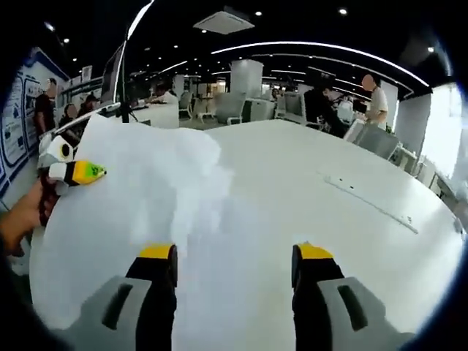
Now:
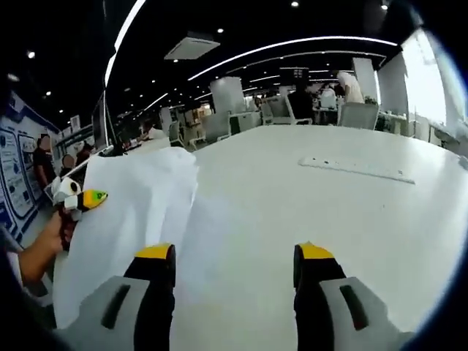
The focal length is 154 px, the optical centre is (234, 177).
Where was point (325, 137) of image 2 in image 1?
[346, 155]
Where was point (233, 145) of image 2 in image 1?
[251, 135]
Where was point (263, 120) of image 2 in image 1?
[276, 112]
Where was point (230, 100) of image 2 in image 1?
[247, 83]
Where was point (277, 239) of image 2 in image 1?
hidden
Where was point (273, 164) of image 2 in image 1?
[299, 173]
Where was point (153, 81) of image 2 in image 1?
[175, 46]
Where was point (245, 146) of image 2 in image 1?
[265, 140]
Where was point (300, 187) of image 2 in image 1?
[327, 212]
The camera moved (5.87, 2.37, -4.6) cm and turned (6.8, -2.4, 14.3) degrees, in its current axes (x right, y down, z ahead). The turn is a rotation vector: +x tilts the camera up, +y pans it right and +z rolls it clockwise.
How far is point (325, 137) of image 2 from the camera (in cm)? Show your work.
In image 1: (346, 155)
Lens distortion: too large to triangulate
Estimated depth ≈ 50.5 cm
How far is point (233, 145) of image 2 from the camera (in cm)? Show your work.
In image 1: (251, 135)
Lens distortion: small
Without the rotation = (251, 135) rotated by (-6.8, 2.4, -14.3) degrees = (249, 150)
Disparity in x = 249 − 233 = 16 px
Pixels from centre = 249 − 234 = 15 px
Depth = (focal length × move right − pixels from centre × move ahead) / disparity = (154 × 5.87 − 15 × (-4.6)) / 16 = (903.98 − (-69)) / 16 = 972.98 / 16 = 60.8 cm
